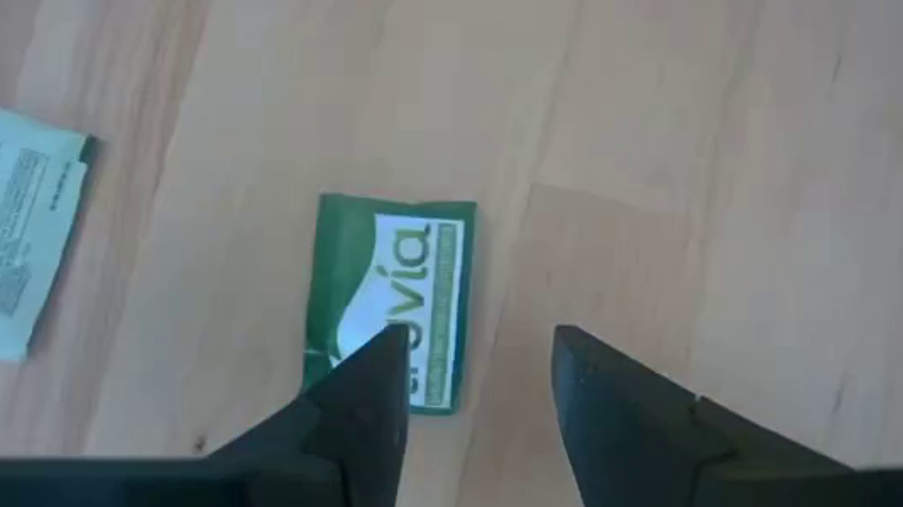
Would a rule saying the gripper must be to the right of the paler packet seen at 0,237, in the camera's view, be satisfied?
yes
If the paler packet seen at 0,237 were pushed to the right in the image, would it end up nearer the photo's centre?
yes
